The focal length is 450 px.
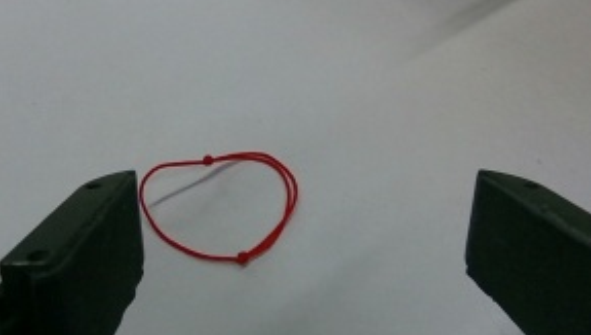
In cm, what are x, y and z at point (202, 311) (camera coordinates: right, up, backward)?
(-3.3, -5.1, -15.5)

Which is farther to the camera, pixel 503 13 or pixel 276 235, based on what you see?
pixel 503 13

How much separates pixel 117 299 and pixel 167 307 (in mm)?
80

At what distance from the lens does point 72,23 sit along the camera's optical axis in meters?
0.249

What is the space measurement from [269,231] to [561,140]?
137mm

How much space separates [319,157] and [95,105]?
11.2cm

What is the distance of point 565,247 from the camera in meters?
0.075

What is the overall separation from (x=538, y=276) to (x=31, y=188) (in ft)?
0.613

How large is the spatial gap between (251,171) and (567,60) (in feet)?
0.577

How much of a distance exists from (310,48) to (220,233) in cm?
11.8

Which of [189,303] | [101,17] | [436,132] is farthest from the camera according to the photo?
[101,17]

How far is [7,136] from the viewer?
19.9 centimetres

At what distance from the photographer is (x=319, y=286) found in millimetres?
162

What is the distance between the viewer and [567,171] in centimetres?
19.5

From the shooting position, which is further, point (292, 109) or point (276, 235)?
point (292, 109)

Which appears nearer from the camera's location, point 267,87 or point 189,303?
point 189,303

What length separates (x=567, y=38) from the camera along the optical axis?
0.814 ft

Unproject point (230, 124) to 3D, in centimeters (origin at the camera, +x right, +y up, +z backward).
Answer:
(-3.1, 2.0, -20.6)

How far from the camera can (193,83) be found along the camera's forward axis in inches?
8.76

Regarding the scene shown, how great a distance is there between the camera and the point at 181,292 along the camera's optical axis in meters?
0.159

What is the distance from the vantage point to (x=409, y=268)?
0.550 feet

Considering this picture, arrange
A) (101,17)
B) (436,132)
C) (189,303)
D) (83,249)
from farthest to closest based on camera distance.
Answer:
(101,17)
(436,132)
(189,303)
(83,249)

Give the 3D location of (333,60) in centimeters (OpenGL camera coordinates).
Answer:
(1.9, 5.6, -23.4)
